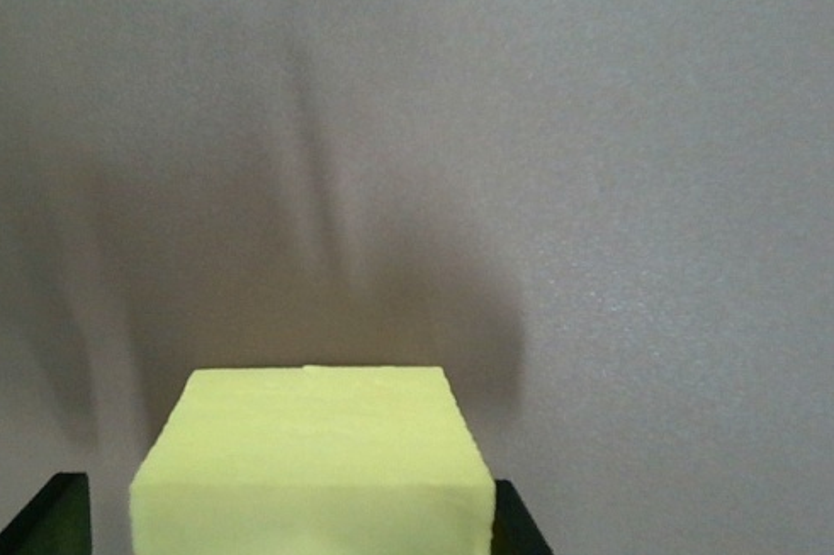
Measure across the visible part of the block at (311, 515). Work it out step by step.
Actual size ~ 6.4 cm
Opposite edges: (131, 515), (491, 515)
Apparent size = 491 - 131 = 360 px
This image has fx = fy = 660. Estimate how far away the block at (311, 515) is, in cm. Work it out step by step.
Depth = focal length * actual size / apparent size = 660 * 6.4 / 360 = 11.7 cm
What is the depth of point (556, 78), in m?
0.151
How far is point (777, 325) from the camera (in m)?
0.155
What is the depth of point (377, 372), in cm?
16.5
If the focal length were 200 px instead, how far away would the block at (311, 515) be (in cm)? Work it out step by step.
Depth = focal length * actual size / apparent size = 200 * 6.4 / 360 = 3.6 cm
